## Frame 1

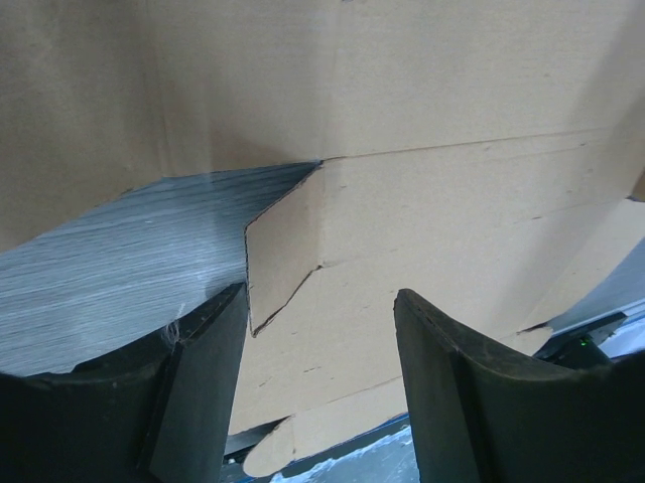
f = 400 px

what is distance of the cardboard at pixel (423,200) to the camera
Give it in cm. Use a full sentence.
The range from the camera to the cardboard at pixel (423,200) is 21.0 centimetres.
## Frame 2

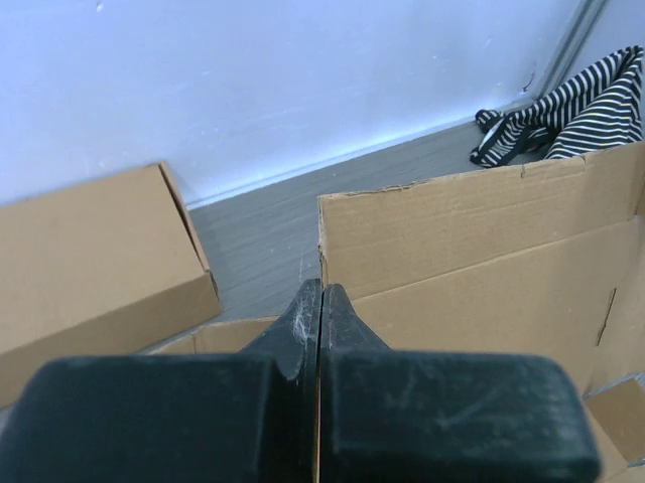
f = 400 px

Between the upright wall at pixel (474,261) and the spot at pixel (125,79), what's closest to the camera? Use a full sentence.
In this photo, of the upright wall at pixel (474,261) and the spot at pixel (125,79), the one closer to the camera is the upright wall at pixel (474,261).
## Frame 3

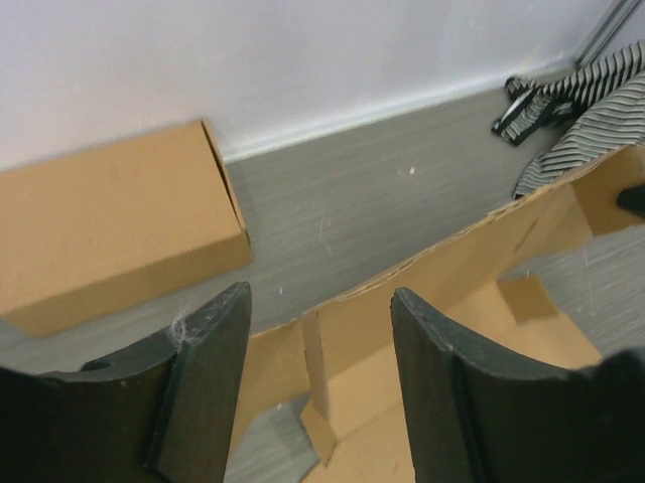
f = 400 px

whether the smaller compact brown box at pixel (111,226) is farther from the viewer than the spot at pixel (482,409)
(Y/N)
Y.
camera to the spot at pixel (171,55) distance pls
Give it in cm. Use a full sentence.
The distance between the lens and the spot at pixel (171,55) is 43.2 centimetres.
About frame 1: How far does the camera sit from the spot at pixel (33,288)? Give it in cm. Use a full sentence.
The camera is separated from the spot at pixel (33,288) by 15.5 centimetres.
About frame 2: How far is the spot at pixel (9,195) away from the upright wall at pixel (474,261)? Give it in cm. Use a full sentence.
Measured point to point, the spot at pixel (9,195) and the upright wall at pixel (474,261) are 46.2 centimetres apart.
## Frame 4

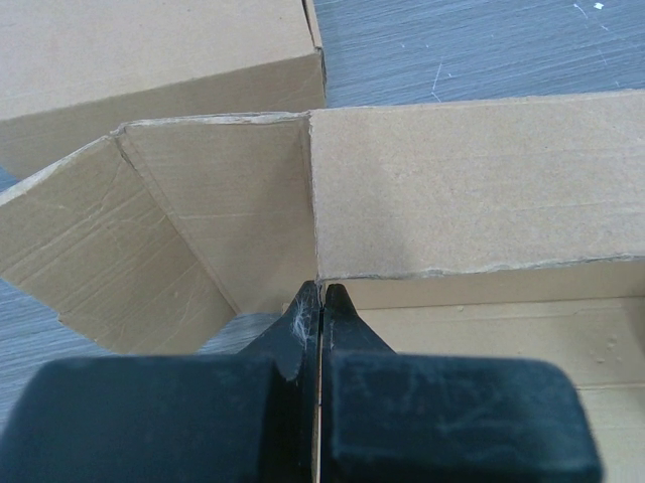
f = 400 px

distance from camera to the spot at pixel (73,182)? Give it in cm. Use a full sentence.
From the viewpoint of this photo, the spot at pixel (73,182) is 13.6 centimetres away.
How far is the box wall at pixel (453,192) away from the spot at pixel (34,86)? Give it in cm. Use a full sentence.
The vector from the box wall at pixel (453,192) to the spot at pixel (34,86) has a length of 30.1 centimetres.
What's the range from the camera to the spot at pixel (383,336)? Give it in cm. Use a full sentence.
The spot at pixel (383,336) lies at roughly 27.4 centimetres from the camera.
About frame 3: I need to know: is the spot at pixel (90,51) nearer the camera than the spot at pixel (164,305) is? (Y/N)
Y.
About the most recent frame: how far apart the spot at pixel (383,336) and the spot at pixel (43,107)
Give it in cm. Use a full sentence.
The spot at pixel (383,336) and the spot at pixel (43,107) sit about 28.0 centimetres from each other.
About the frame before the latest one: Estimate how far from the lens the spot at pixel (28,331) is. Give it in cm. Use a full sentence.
Measured from the camera, the spot at pixel (28,331) is 42.1 centimetres away.
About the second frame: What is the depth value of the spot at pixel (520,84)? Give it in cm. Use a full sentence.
Seen from the camera, the spot at pixel (520,84) lies at a depth of 69.8 centimetres.
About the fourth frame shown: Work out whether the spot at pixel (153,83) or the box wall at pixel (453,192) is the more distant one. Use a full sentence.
Between the spot at pixel (153,83) and the box wall at pixel (453,192), the object deeper in the scene is the spot at pixel (153,83).
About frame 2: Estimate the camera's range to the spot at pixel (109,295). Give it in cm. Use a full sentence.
Measured from the camera, the spot at pixel (109,295) is 34.6 centimetres away.
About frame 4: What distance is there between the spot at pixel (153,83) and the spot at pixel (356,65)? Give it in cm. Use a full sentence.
The distance separating the spot at pixel (153,83) and the spot at pixel (356,65) is roughly 16.8 centimetres.
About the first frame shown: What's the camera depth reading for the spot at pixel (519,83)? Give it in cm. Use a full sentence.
The camera depth at the spot at pixel (519,83) is 18.4 centimetres.
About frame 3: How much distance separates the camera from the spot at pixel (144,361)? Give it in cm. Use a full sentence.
The range from the camera to the spot at pixel (144,361) is 7.7 centimetres.
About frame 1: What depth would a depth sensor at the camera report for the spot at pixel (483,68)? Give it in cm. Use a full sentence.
The depth of the spot at pixel (483,68) is 17.0 centimetres.
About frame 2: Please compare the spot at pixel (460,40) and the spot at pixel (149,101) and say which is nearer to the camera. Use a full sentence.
Of the spot at pixel (460,40) and the spot at pixel (149,101), nearest the camera position is the spot at pixel (149,101).
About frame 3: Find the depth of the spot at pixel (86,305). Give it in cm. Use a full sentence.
The distance between the lens and the spot at pixel (86,305) is 42.3 centimetres.
